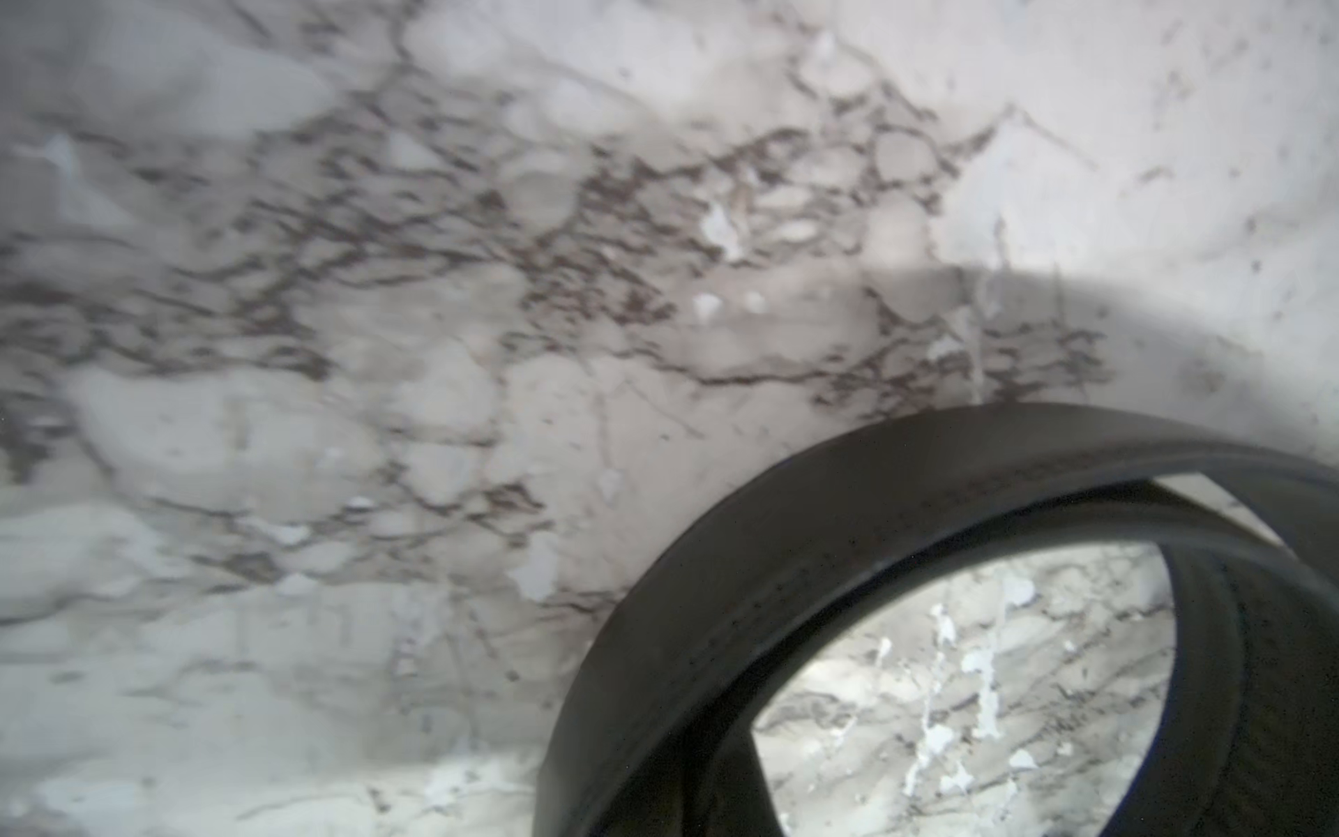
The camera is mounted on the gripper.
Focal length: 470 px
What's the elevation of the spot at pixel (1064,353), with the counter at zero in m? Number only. 0.00
